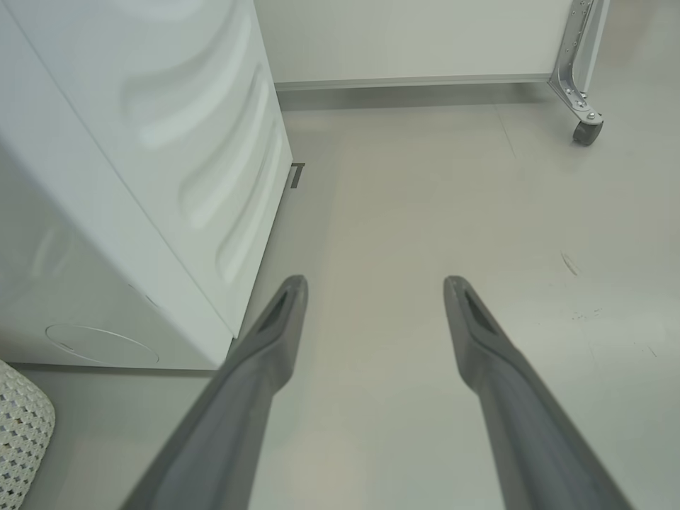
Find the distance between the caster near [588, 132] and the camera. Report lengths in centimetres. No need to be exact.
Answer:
roughly 71 cm
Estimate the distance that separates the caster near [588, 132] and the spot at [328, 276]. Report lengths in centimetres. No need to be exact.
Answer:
roughly 62 cm
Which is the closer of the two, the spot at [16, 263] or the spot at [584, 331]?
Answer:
the spot at [16, 263]
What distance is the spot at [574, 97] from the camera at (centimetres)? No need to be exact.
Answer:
roughly 75 cm
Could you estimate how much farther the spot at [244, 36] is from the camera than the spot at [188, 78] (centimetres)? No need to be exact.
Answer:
roughly 14 cm
